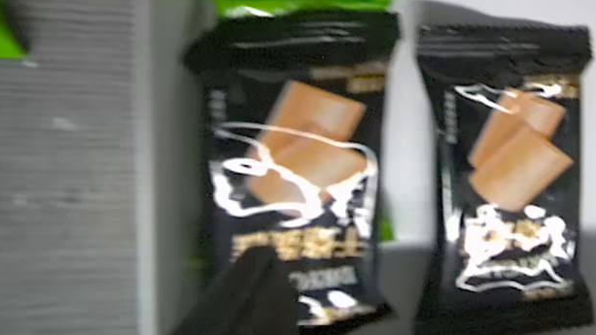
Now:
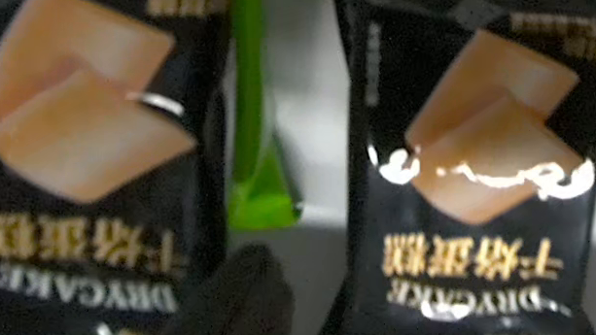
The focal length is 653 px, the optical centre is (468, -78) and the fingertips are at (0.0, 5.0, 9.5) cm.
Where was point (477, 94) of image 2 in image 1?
[509, 127]
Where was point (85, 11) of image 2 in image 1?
[317, 95]
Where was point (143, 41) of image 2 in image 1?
[349, 108]
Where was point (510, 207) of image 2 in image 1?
[534, 196]
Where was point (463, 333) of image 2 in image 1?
[510, 293]
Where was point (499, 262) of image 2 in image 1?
[529, 236]
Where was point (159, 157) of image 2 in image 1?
[349, 181]
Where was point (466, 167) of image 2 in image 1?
[506, 175]
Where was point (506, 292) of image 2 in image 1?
[534, 257]
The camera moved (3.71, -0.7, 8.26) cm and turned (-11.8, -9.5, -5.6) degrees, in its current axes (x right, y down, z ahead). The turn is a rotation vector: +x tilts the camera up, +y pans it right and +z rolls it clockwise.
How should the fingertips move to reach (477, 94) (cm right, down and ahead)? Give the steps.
In image 1: (509, 127)
Lens distortion: small
With the camera's turn undone = (509, 127) rotated by (11.8, 9.5, 5.6) degrees = (602, -3)
Parallax in x = 602 - 477 = 125 px
Pixels from centre = 602 - 468 = 134 px
Depth = (focal length × move right - pixels from centre × move ahead) / parallax = (653 × 3.71 - 134 × 8.26) / 125 = (2422.63 - 1106.84) / 125 = 1315.79 / 125 = 10.5 cm
Right of the camera ≈ 0.1 cm
Down from the camera ≈ 2.6 cm
From the fingertips = (right, down, depth) - fingertips = (0.1, 2.6, 10.5) - (0.0, 5.0, 9.5) = (0.1, -2.4, 1.0) cm
Between the fingers? no
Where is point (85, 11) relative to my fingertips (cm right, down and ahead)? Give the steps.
In image 1: (317, 95)
Lens distortion: small
With the camera's turn undone = (317, 95) rotated by (11.8, 9.5, 5.6) degrees = (422, -55)
Parallax in x = 422 - 85 = 337 px
Pixels from centre = 422 - 468 = -46 px
Depth = (focal length × move right - pixels from centre × move ahead) / parallax = (653 × 3.71 - (-46) × 8.26) / 337 = (2422.63 - (-379.96)) / 337 = 2802.59 / 337 = 8.3 cm
Right of the camera = (x - centre x) × depth / focal length = (85 - 468) × 8.3 / 653 = -4.9 cm
Down from the camera = (y - centre y) × depth / focal length = (11 - (-78)) × 8.3 / 653 = 1.1 cm
From the fingertips = (right, down, depth) - fingertips = (-4.9, 1.1, 8.3) - (0.0, 5.0, 9.5) = (-4.9, -3.9, -1.2) cm
Between the fingers? no
